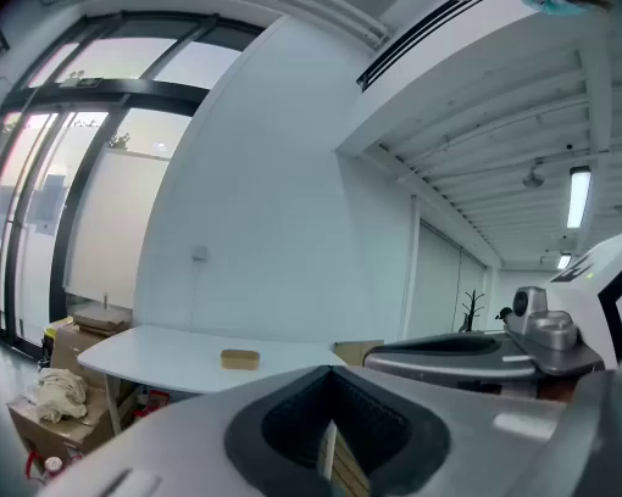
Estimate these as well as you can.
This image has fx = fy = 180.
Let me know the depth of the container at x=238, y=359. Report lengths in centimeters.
63.3 cm
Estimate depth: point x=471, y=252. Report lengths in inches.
109.3 in
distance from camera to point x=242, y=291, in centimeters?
112.1 cm
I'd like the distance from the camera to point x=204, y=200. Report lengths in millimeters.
1096 mm
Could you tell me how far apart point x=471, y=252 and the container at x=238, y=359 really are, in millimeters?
3999 mm
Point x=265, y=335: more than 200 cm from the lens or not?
No
